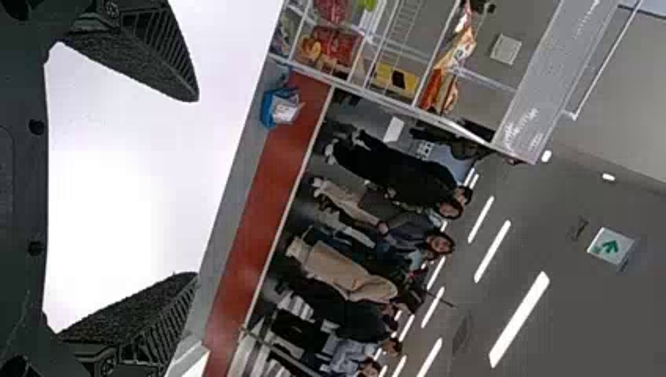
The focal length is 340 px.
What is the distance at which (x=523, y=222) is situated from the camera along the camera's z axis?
524.1 cm

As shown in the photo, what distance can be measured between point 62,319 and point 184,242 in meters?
0.173

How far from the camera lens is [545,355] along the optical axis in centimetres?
306.9

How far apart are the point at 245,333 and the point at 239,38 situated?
394.2cm

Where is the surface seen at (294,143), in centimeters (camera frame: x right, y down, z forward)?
(-33.1, -37.1, 291.1)

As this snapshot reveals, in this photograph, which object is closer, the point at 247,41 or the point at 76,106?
the point at 76,106

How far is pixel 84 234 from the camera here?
0.342 meters

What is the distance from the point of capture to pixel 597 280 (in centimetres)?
285.6

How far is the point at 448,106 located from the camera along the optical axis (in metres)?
1.300

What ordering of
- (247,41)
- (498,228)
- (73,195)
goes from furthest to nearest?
(498,228) > (247,41) > (73,195)

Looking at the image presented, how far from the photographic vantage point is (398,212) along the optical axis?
3374mm

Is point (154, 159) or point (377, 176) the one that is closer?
point (154, 159)

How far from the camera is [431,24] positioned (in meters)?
1.921

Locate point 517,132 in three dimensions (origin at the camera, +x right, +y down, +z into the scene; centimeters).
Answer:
(77.6, -22.9, 142.3)

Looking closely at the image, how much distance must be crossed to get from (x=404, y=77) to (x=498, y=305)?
3.966 meters

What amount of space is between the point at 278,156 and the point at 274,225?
2.747ft

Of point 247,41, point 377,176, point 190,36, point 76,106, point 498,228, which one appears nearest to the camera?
point 76,106

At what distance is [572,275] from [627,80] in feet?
7.544

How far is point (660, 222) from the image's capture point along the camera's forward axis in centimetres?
247.8

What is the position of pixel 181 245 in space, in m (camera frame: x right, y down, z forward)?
(-0.227, 0.088, 0.507)

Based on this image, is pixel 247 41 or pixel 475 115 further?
pixel 475 115

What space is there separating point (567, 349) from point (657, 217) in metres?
1.256

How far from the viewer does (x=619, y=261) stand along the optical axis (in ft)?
8.446
